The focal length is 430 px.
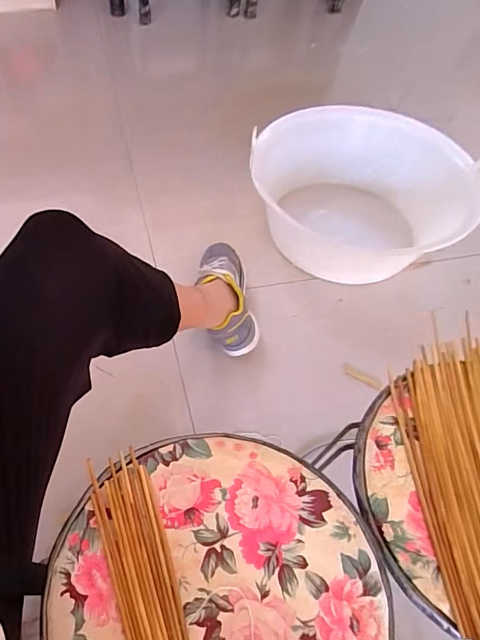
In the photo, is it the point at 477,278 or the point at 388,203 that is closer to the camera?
the point at 477,278

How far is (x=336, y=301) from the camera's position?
957 mm

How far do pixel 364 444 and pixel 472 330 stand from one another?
0.647 feet

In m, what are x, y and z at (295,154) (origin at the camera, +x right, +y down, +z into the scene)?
(0.123, -0.391, 1.166)

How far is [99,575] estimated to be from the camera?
12.26 inches

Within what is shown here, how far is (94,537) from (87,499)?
0.114 ft

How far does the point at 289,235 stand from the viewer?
37.60 inches

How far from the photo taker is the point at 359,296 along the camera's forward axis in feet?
3.189

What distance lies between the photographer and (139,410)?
0.742m

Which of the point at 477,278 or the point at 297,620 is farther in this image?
the point at 477,278

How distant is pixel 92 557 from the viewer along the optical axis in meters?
0.319

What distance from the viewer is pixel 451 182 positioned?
3.441 feet

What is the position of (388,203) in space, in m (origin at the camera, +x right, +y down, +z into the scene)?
(0.354, -0.273, 1.189)

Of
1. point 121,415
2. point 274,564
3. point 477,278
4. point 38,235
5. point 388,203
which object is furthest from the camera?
point 388,203

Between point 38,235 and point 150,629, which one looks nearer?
point 150,629

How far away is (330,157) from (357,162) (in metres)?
0.068

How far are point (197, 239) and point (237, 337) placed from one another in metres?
1.443

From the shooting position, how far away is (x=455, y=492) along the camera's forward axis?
404 millimetres

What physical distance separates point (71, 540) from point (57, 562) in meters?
0.020

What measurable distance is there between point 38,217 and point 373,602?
480 mm

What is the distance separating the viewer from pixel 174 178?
6.764 ft

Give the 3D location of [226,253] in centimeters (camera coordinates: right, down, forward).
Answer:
(-3.6, -12.4, 90.0)

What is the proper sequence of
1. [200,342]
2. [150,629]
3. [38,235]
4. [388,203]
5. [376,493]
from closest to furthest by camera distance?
[150,629]
[376,493]
[38,235]
[200,342]
[388,203]
